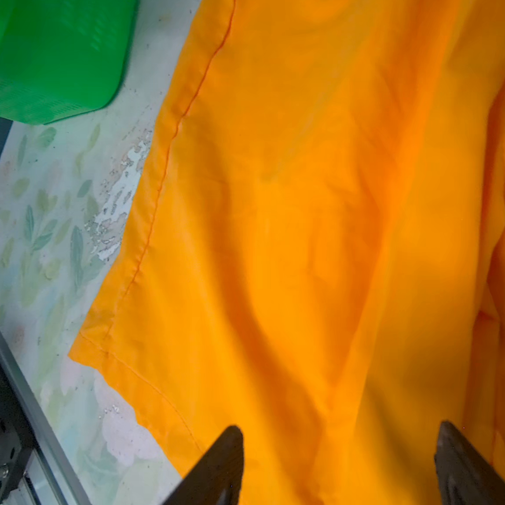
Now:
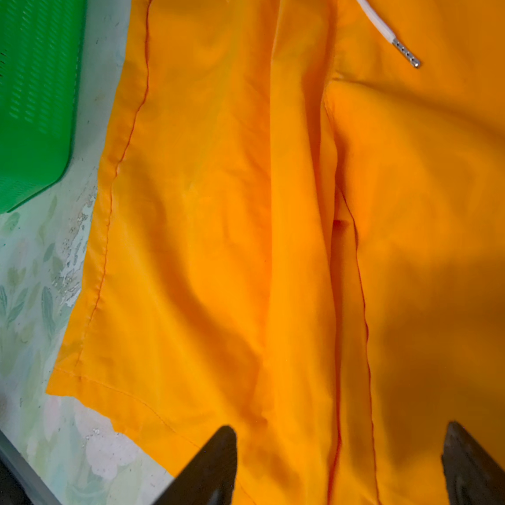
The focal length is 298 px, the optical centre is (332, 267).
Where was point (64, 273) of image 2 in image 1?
[99, 219]
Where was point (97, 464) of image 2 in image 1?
[113, 443]
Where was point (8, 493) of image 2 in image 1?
[18, 430]
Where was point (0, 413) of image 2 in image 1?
[16, 343]
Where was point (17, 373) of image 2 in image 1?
[38, 309]
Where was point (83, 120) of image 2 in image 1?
[142, 42]
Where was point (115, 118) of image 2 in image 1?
[185, 59]
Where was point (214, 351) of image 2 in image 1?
[272, 400]
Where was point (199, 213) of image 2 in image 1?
[278, 222]
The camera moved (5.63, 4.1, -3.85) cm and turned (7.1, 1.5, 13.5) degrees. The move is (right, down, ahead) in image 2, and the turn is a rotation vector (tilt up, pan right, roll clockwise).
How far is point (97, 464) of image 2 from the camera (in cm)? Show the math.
In image 1: (113, 443)
Lens distortion: small, but non-square pixels can throw off triangulation
Estimated depth ≈ 24.8 cm
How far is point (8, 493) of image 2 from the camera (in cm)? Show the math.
In image 1: (18, 430)
Lens distortion: small, but non-square pixels can throw off triangulation
Estimated depth ≈ 29.1 cm
